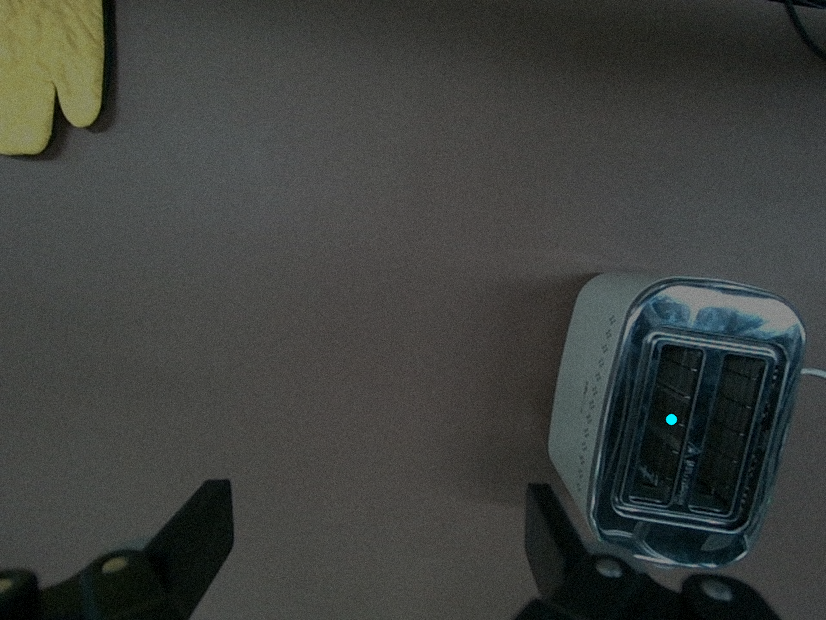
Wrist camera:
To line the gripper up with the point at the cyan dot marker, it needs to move 24 cm right.
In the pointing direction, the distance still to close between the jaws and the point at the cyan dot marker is 27 cm.
